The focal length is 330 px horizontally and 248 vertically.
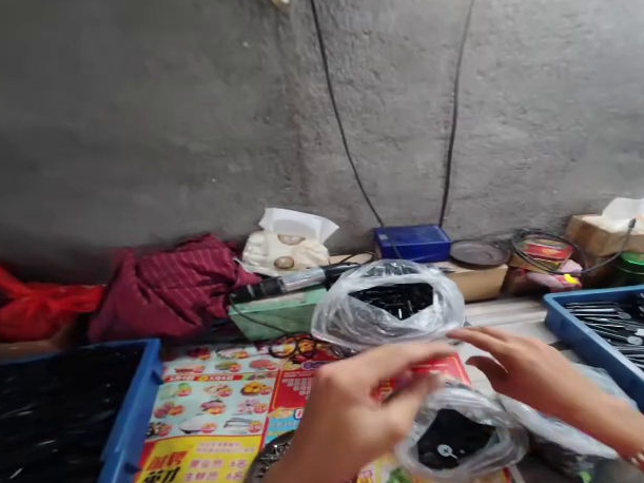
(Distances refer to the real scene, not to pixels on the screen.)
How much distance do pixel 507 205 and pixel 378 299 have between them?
1.343 ft

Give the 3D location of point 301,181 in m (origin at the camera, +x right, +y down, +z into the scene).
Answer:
(-0.032, -0.137, 0.625)

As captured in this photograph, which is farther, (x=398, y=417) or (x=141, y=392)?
(x=141, y=392)

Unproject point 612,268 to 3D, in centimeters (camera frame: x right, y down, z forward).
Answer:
(60.0, 6.8, 59.6)

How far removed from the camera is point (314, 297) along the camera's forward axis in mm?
553

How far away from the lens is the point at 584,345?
0.436m

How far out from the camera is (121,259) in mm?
576

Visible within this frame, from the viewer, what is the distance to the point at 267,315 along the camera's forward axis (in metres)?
0.542

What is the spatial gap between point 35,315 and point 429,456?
66.0 cm

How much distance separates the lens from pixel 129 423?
0.376m

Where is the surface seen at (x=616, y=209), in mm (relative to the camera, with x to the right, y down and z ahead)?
(583, -90, 593)

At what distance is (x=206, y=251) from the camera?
56.5 cm

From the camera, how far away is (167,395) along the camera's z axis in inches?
18.94

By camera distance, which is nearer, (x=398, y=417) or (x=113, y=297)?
(x=398, y=417)

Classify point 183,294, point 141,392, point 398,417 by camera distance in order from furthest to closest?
point 183,294 → point 141,392 → point 398,417

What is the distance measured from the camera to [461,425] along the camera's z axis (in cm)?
34.6

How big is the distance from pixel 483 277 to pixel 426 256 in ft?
0.404

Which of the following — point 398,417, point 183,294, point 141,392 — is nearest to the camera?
point 398,417

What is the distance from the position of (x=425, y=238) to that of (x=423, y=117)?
26.5cm

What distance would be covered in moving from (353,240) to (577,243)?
18.96 inches

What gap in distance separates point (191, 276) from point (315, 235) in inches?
9.16

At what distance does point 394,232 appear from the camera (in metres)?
0.673
